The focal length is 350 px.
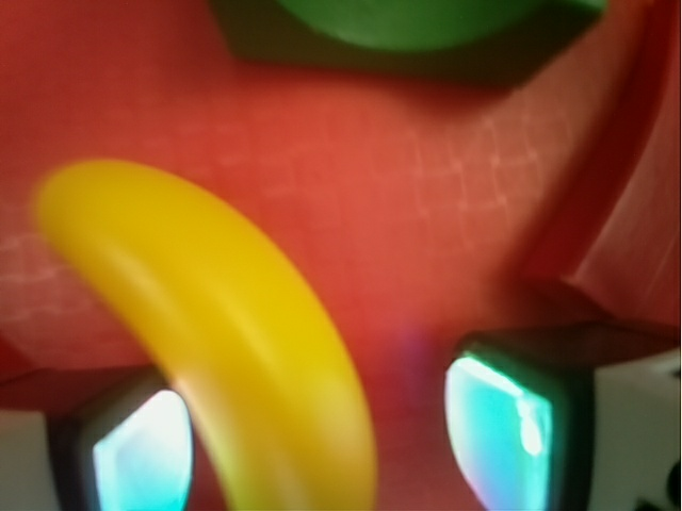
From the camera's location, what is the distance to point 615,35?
7.5cm

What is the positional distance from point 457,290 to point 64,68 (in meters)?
0.099

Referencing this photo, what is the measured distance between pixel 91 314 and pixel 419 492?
3.10 inches

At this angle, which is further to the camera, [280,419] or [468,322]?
[468,322]

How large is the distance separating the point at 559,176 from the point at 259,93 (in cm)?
6.7

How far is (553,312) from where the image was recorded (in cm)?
7.3

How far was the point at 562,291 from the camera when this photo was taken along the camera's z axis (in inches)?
2.48

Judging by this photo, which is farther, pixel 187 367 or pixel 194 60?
pixel 194 60

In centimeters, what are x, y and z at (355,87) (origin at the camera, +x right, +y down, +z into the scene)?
(0.7, -3.7, 7.3)

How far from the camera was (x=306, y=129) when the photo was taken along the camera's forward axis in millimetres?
73

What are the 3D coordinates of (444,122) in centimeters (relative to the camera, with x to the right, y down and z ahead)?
(2.6, -2.9, 7.4)

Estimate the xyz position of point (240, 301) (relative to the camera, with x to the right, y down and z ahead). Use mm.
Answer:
(-11, 6, 47)

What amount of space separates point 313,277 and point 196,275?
1.15 inches

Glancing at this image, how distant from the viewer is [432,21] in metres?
0.060

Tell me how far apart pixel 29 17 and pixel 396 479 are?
0.135 meters

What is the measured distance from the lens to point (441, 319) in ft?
0.239

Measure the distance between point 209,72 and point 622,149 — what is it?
85 millimetres

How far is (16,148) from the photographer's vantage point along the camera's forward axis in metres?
0.071

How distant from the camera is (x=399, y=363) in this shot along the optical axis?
72mm

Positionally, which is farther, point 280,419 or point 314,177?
point 314,177

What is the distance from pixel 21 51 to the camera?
0.235 ft
